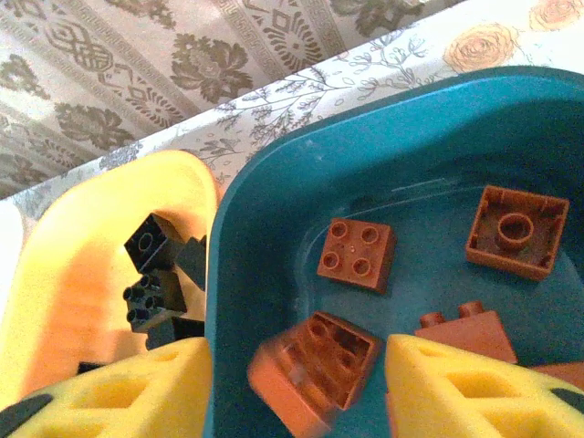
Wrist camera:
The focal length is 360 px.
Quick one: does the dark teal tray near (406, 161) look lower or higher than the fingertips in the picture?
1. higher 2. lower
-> 1
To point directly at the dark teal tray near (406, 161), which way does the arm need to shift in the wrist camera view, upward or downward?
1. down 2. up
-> 2
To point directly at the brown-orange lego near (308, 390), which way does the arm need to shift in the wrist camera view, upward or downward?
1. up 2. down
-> 2
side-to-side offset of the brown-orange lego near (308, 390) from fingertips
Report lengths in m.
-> Right 0.005 meters
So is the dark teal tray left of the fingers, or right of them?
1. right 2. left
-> 1
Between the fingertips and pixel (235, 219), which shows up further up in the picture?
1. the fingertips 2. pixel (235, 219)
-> 2
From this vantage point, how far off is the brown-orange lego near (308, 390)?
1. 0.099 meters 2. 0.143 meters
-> 2
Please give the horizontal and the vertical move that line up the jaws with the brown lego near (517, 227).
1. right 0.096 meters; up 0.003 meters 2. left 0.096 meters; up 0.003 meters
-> 1
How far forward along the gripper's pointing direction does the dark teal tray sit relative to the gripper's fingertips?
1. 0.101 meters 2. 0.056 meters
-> 1
